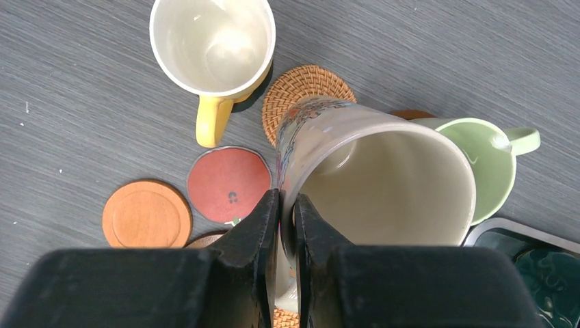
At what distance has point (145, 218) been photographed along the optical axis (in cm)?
30.5

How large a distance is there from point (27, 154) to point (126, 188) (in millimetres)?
102

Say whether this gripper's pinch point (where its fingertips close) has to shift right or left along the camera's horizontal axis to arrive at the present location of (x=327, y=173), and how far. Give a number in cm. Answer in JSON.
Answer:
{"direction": "right", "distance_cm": 3.1}

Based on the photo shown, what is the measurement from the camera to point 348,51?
30.2 cm

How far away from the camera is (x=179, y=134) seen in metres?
0.30

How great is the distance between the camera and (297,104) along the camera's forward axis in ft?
0.86

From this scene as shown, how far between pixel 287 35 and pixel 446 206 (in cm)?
22.3

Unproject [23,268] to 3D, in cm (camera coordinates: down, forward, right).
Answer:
(10.9, 30.8, -28.2)

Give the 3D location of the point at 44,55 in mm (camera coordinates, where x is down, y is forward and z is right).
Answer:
(-104, 279, -236)

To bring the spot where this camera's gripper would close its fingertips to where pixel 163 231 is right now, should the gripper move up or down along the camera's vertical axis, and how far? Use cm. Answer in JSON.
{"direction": "down", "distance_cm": 5.3}

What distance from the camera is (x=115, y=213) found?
302 millimetres

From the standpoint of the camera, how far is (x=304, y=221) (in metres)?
0.10

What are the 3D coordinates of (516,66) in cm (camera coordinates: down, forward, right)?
(-10.7, 31.8, 24.4)

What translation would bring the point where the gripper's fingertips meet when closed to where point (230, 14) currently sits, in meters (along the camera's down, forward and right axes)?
(-0.138, 0.086, -0.046)

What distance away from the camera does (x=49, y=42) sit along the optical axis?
27.8 centimetres

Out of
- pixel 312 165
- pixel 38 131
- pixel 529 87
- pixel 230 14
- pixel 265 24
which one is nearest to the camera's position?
pixel 312 165

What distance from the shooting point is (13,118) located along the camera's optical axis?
285 millimetres

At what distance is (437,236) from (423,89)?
20.6 centimetres

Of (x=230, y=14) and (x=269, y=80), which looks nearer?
(x=230, y=14)

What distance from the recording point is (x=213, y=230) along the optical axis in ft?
1.05

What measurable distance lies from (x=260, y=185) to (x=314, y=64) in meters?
0.14

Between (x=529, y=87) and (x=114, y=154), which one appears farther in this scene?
(x=529, y=87)

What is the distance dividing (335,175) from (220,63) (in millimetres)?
159

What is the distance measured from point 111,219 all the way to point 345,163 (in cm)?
24.5

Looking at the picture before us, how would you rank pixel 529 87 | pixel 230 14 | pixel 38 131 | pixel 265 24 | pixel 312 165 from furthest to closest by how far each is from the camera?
pixel 529 87, pixel 38 131, pixel 230 14, pixel 265 24, pixel 312 165

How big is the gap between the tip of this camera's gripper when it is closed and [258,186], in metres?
0.17

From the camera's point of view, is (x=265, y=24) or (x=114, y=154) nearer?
(x=265, y=24)
